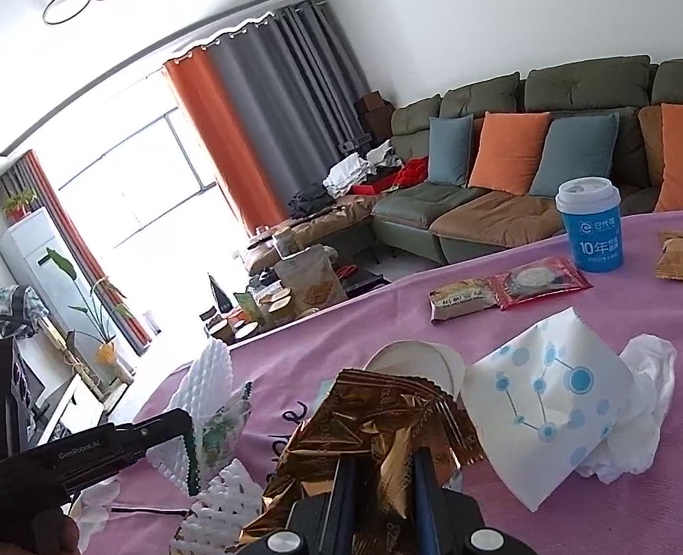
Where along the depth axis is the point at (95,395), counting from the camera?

276 centimetres

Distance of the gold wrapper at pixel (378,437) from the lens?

11 centimetres

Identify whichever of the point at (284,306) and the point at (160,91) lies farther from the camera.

the point at (160,91)

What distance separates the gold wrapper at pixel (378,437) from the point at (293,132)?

396 centimetres

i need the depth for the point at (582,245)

32 centimetres

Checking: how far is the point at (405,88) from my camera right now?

319 centimetres

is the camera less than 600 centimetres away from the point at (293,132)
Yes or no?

yes

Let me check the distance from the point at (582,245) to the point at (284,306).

87 centimetres

